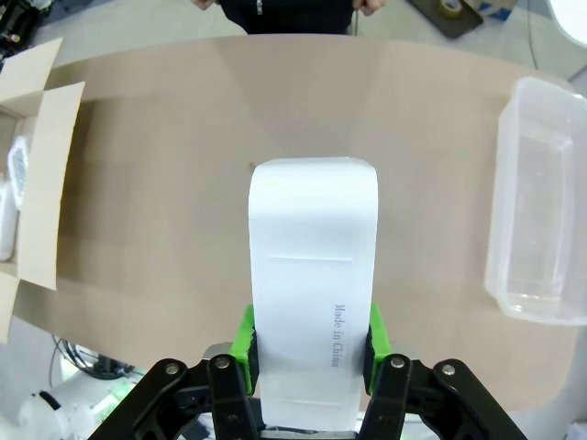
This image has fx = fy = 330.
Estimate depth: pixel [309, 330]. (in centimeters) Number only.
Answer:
12.3
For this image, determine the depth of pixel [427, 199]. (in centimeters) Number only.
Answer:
45.9
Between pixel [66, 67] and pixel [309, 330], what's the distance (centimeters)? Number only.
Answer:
80.6
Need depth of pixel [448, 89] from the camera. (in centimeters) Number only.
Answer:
46.1
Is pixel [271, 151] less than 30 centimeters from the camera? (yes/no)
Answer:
no
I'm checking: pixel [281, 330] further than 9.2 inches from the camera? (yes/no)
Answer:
no
